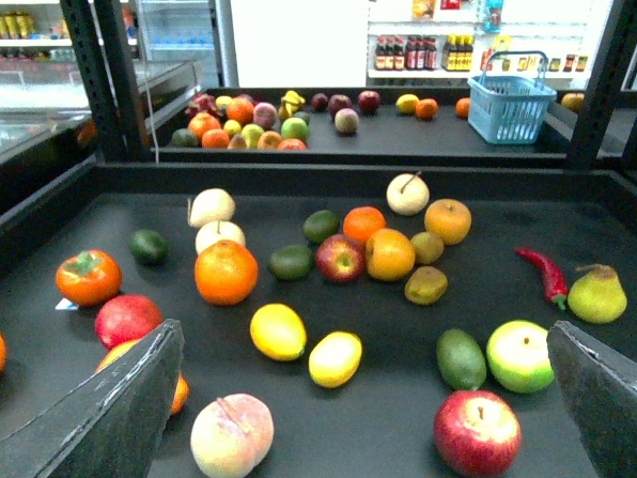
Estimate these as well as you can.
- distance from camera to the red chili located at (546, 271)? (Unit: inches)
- 28.3 in
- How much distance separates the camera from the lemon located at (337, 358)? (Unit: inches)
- 20.2 in
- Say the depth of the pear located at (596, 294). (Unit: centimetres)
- 60.0 cm
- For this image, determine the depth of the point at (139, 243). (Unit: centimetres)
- 77.2 cm
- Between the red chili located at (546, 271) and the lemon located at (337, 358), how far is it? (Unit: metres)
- 0.432 m
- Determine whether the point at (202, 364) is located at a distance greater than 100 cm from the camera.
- No
